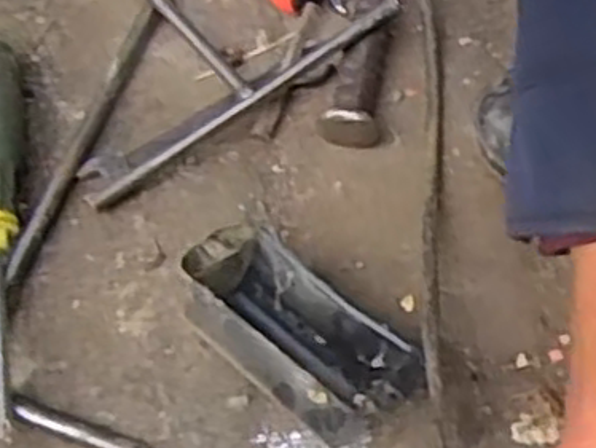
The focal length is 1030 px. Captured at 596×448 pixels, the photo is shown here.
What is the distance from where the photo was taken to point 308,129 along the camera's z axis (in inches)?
20.89

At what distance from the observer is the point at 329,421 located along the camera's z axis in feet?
1.363

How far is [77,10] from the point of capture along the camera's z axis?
582mm

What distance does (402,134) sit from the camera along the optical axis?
20.90 inches

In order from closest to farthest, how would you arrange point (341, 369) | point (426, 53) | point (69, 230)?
point (341, 369), point (69, 230), point (426, 53)

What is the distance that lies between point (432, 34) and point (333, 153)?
3.40 inches

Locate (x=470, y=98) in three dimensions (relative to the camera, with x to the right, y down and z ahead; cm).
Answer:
(9.1, -6.7, 54.0)

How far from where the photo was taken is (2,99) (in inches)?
20.06

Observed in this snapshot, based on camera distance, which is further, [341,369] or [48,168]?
[48,168]

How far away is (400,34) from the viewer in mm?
558

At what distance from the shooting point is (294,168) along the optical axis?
52.1 cm

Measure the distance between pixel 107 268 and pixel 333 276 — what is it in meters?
0.107

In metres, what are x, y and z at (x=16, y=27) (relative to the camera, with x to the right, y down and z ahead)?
(-0.156, -0.109, 0.575)

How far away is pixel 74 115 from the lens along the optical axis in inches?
21.22

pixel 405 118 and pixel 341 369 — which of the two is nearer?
pixel 341 369

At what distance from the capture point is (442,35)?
0.561m

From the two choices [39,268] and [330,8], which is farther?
[330,8]

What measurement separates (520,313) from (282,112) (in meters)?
0.161

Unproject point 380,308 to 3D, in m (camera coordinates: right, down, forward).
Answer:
(0.038, 0.039, 0.474)

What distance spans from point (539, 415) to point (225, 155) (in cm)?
19.9

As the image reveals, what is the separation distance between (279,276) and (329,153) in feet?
0.293

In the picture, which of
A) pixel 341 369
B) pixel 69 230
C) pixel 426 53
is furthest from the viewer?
pixel 426 53
